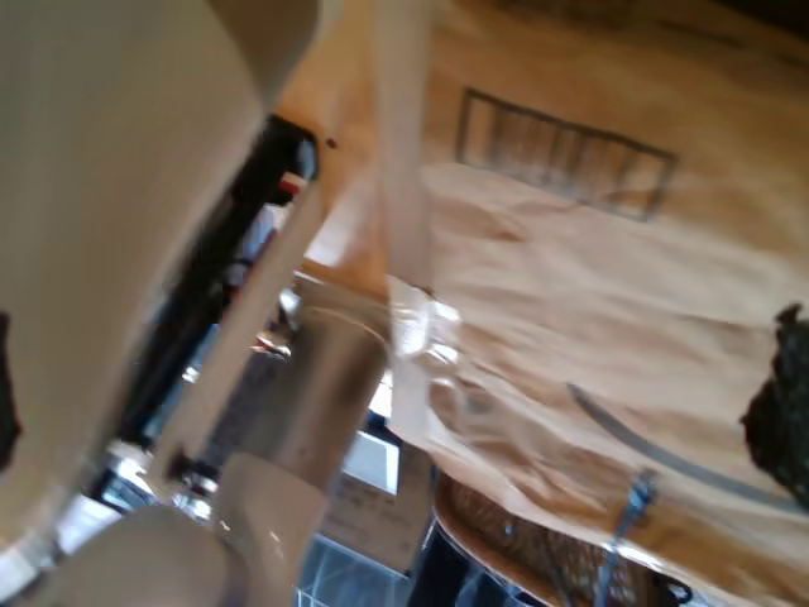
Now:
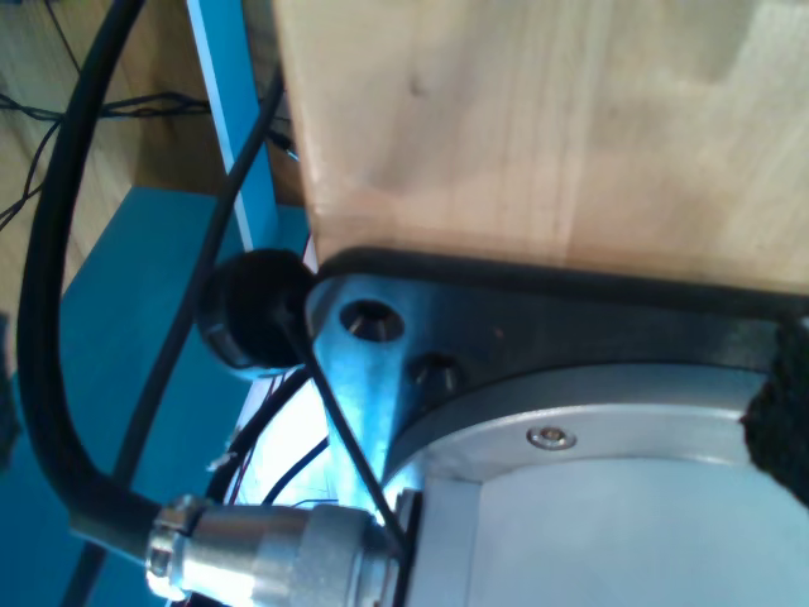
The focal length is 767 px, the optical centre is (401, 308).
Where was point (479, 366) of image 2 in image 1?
moved
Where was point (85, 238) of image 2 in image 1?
out of view
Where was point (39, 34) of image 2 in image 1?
out of view
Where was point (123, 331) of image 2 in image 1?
out of view
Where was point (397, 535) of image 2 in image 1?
moved
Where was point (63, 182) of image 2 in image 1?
out of view
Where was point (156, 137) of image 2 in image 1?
out of view
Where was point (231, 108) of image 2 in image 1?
out of view
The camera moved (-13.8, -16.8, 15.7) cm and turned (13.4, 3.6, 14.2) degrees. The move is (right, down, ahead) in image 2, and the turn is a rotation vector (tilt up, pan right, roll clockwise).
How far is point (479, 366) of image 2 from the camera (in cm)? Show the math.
Match in image 1: it moved, so can't triangulate
Estimated depth ≈ 14.0 cm
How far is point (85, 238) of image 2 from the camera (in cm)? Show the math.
Match in image 1: out of view, so can't triangulate
Estimated depth ≈ 149.1 cm
